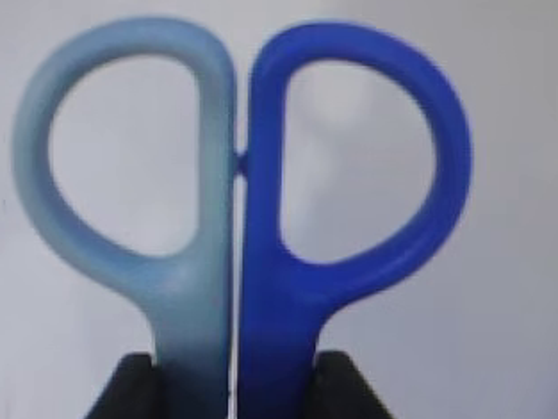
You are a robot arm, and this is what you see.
Depth reading at the spot at pixel 270,25? Use cm. Round it.

27 centimeters.

Please report the distance between the lens and the spot at pixel 189,261. Use cm. Round it.

10 centimeters.

Of the two, the spot at pixel 344,115 and the spot at pixel 268,116, which one is farther back?

The spot at pixel 344,115.

I need the actual distance from the spot at pixel 344,115 to the spot at pixel 268,116, not the on-screen one. Use cm. Round it.

16 centimeters.

The spot at pixel 396,314 vs the spot at pixel 259,157, which is nearer the lens?

The spot at pixel 259,157.

How far back from the lens is the spot at pixel 478,134? Use cm. Round it.

25 centimeters.

Determine the distance from the spot at pixel 270,25 to the spot at pixel 259,157. Use cm. Round it.

17 centimeters.

